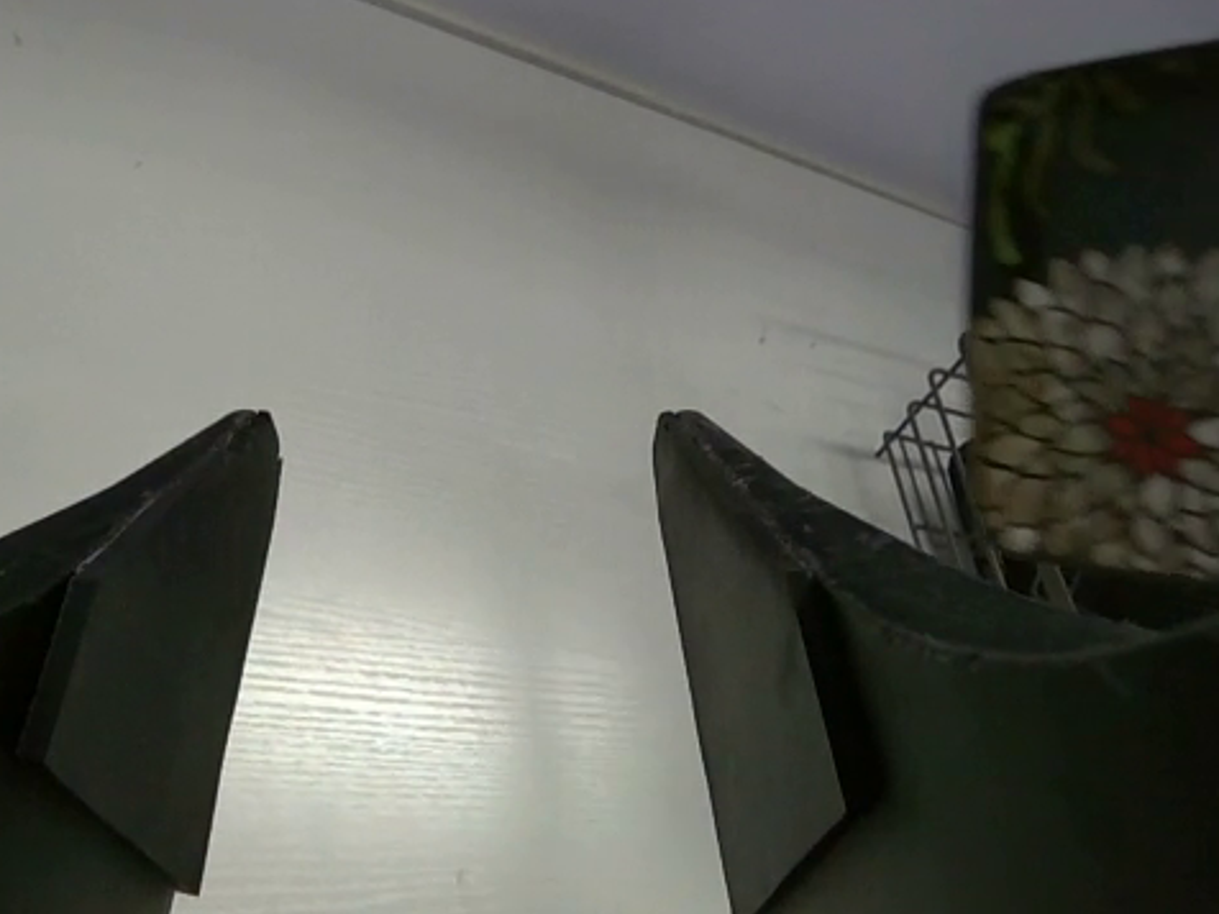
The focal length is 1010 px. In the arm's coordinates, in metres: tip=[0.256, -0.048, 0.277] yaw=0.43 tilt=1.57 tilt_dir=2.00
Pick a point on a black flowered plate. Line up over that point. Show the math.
Black flowered plate: at (1140, 344)
Going straight down, the gripper lands at: (150, 810)
Offset right in the image ≈ 0.258 m
Offset up in the image ≈ 0.121 m
Image right, in the arm's axes = (cos(yaw), sin(yaw)) = (cos(0.43), sin(0.43)) = (0.909, 0.417)
Image up, in the arm's axes = (-sin(yaw), cos(yaw)) = (-0.417, 0.909)
Move = offset right · image right + offset up · image up = 0.258 · (0.909, 0.417) + 0.121 · (-0.417, 0.909) = (0.184, 0.218) m
Target = tip + move = (0.256, -0.048) + (0.184, 0.218) = (0.440, 0.170) m
Length of the move = √(0.184² + 0.218²) = 0.285 m
Lined up already (within 0.02 m)? 0.285 ≥ 0.02, so no
